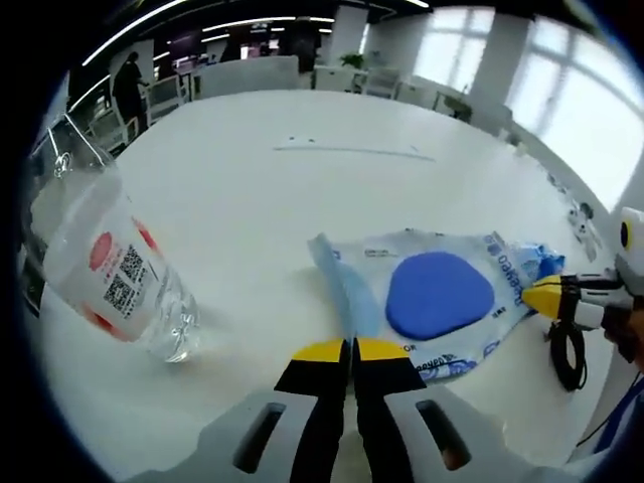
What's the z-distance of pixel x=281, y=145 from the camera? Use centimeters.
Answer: That's 29.8 centimeters.
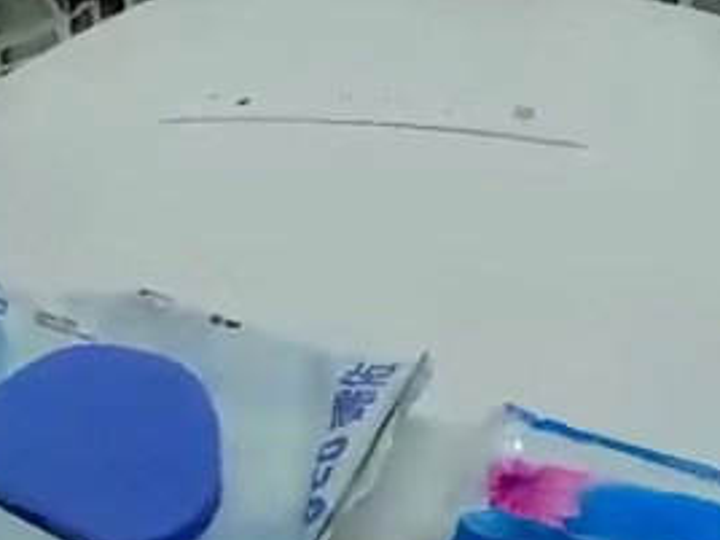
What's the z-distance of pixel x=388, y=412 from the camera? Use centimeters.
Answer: That's 15.1 centimeters.
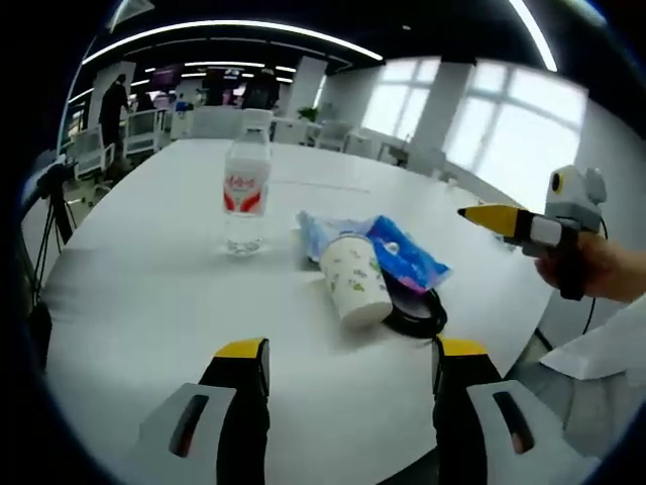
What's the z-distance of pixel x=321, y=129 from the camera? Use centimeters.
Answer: That's 282.2 centimeters.
